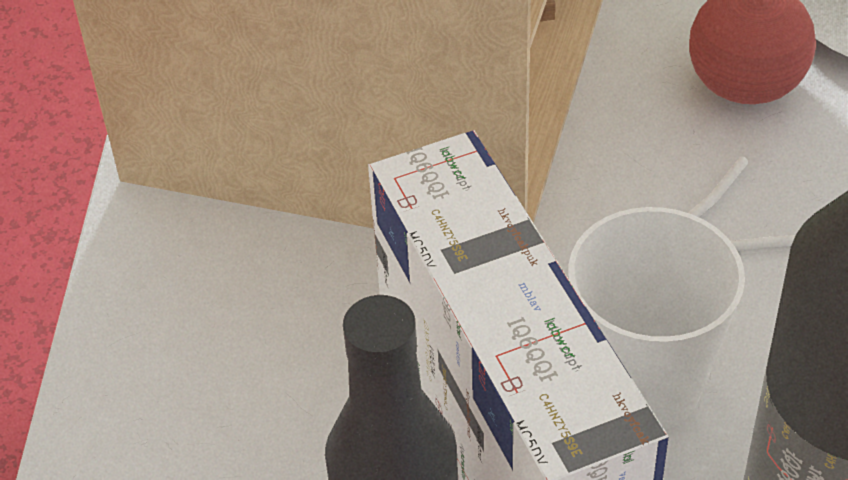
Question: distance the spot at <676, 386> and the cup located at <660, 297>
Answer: Around 70 millimeters.

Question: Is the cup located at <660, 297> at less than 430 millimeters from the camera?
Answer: No.

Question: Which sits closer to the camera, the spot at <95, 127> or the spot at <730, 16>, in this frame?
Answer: The spot at <730, 16>.

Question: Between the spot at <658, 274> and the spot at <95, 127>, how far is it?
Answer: Around 1234 millimeters.

